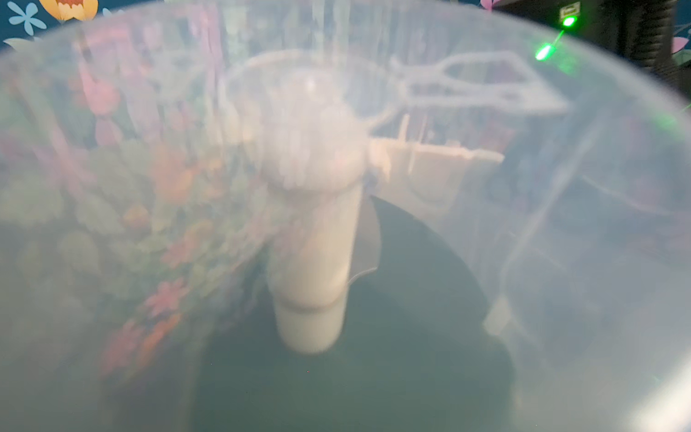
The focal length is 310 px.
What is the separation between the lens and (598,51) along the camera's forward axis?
0.565 ft

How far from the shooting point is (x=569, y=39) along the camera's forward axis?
173 millimetres

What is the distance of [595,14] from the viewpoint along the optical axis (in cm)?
16.3

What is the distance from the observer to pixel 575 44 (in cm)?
17.5

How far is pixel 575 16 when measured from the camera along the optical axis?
167mm

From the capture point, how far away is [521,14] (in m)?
0.177

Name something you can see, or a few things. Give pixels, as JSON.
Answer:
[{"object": "dome", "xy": [322, 225]}]

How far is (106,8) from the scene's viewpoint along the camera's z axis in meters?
0.378
